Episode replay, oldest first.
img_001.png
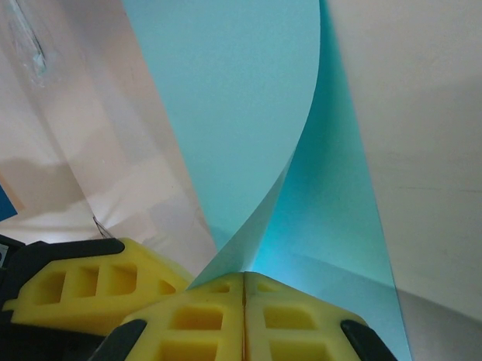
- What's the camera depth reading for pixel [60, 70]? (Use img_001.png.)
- It's about 314 mm away.
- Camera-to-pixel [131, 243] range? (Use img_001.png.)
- Roughly 111 mm.
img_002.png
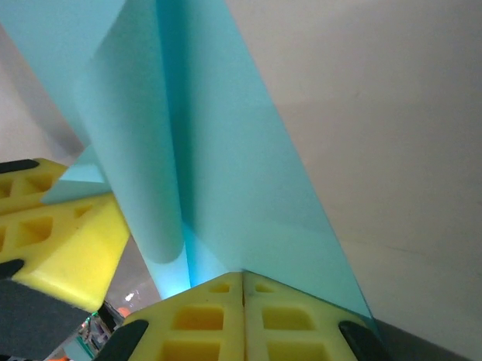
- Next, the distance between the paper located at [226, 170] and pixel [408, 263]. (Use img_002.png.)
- Close to 41 mm.
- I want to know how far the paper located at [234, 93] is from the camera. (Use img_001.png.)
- It's 108 mm away.
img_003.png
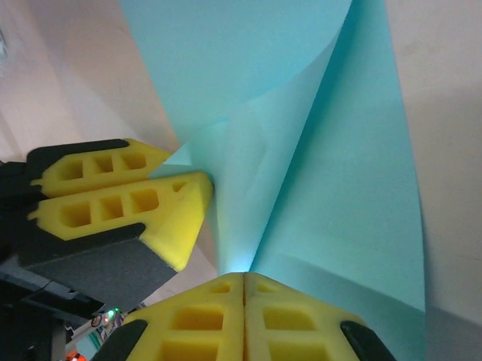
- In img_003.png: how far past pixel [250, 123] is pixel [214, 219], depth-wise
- by 38 mm
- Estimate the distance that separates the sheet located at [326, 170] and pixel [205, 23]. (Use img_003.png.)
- About 62 mm apart.
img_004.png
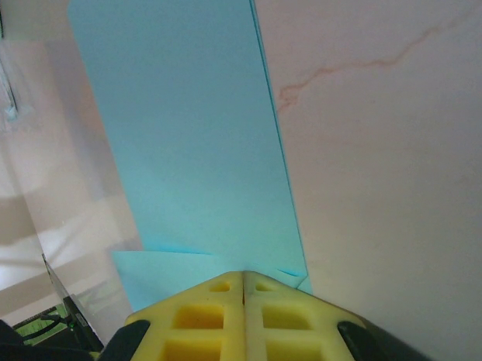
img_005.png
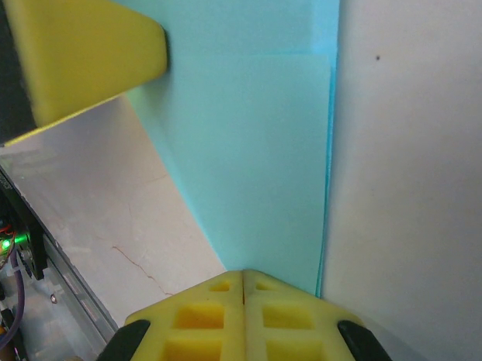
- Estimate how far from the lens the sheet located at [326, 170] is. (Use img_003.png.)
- The camera is 89 mm from the sheet located at [326, 170].
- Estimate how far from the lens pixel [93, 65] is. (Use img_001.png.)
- Roughly 218 mm.
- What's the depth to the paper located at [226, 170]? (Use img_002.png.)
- 71 mm.
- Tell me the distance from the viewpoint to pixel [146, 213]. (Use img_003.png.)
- 108 mm from the camera.
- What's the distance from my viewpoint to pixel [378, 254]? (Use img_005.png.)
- Around 64 mm.
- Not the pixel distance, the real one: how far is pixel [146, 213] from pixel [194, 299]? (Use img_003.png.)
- Around 45 mm.
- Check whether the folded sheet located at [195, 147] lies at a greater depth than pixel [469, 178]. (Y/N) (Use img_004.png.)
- Y
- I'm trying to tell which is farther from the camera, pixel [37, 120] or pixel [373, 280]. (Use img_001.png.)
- Probably pixel [37, 120].
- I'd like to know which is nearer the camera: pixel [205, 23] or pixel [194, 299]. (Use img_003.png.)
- Pixel [194, 299] is the nearer one.
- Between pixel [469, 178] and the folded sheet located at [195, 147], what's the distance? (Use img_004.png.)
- Around 69 mm.
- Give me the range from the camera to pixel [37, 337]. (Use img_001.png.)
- It's 115 mm away.
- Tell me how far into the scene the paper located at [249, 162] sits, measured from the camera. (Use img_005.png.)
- I'd estimate 82 mm.
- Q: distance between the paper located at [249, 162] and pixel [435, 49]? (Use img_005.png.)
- That's roughly 47 mm.
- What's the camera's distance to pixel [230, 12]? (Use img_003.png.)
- Approximately 91 mm.
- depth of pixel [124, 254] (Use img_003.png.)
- Somewhere near 104 mm.
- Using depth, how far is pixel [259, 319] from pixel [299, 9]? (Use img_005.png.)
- That's roughly 65 mm.
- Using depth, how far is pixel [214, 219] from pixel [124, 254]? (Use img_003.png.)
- approx 47 mm
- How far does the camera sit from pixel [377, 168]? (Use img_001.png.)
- Looks like 77 mm.
